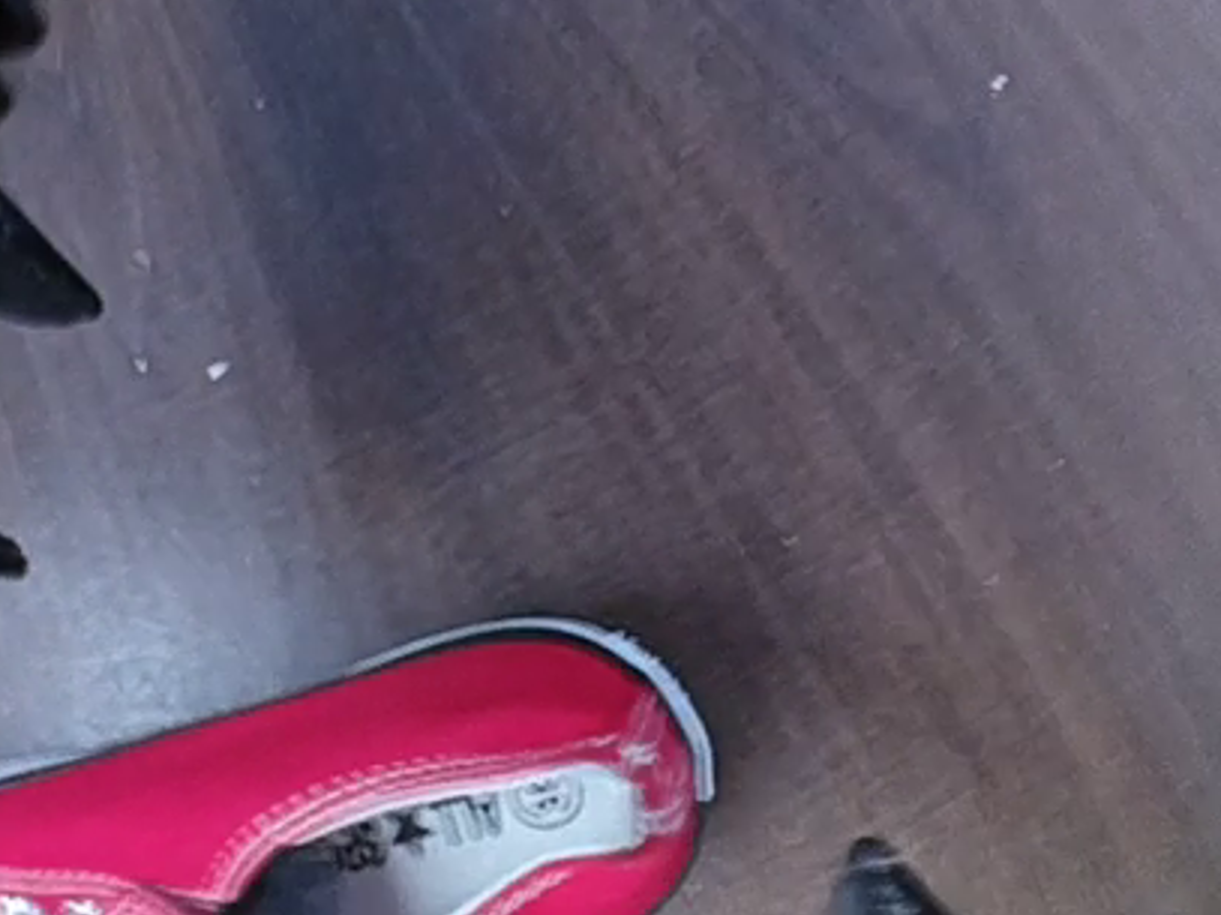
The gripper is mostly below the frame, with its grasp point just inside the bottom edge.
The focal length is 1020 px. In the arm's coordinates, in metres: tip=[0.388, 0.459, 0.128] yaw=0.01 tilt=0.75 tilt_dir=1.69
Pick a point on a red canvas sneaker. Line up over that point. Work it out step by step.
Red canvas sneaker: pixel (505, 784)
Where the gripper would land: (617, 826)
Gap right in the picture ≈ -0.016 m
Gap up in the picture ≈ 0.007 m
Picture right, in the arm's axes = (cos(yaw), sin(yaw)) = (cos(0.01), sin(0.01)) = (1.000, 0.010)
Picture up, in the arm's axes = (-sin(yaw), cos(yaw)) = (-0.010, 1.000)
Move = gap right * picture right + gap up * picture up = -0.016 * (1.000, 0.010) + 0.007 * (-0.010, 1.000) = (-0.016, 0.007) m
Target = tip + move = (0.388, 0.459) + (-0.016, 0.007) = (0.372, 0.466) m
Distance to move = sqrt((-0.016)^2 + 0.007^2) = 0.017 m
Lined up to begin with (within 0.02 m)? 0.017 < 0.02, so yes
